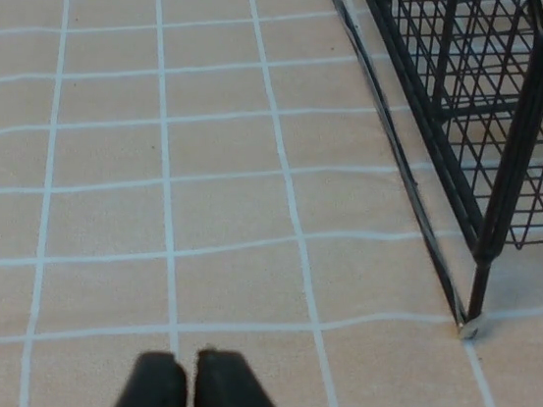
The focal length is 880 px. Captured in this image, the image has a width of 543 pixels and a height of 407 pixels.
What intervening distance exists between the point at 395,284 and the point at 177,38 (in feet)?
0.59

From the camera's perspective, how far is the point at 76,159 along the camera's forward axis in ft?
1.18

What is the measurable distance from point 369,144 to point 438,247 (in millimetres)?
62

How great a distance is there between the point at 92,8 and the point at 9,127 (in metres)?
0.10

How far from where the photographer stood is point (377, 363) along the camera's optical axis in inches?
11.39

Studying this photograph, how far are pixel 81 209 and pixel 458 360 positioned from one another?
14.8 centimetres

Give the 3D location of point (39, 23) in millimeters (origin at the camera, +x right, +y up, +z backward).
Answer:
(-117, 92, -439)

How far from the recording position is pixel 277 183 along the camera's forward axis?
0.35 meters

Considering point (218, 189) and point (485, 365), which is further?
point (218, 189)

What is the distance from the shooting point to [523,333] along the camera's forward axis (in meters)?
0.30

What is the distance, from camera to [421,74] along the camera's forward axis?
36.6 cm

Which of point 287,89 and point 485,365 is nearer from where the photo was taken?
point 485,365

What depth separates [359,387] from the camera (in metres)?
0.28

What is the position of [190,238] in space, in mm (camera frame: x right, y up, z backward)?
(-30, -13, -328)

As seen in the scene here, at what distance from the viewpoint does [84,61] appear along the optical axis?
1.358 feet

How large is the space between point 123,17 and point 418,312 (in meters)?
0.23

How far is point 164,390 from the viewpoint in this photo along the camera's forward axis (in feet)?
0.33

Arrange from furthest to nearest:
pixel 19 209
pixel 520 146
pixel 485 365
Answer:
pixel 19 209 > pixel 485 365 > pixel 520 146

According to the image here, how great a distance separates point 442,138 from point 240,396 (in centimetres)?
22.0

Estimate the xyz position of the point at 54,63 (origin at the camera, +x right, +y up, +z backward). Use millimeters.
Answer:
(-103, 67, -412)

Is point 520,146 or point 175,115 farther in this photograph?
point 175,115

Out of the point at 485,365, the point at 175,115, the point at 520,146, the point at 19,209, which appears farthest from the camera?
the point at 175,115

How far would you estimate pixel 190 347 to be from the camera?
0.29m
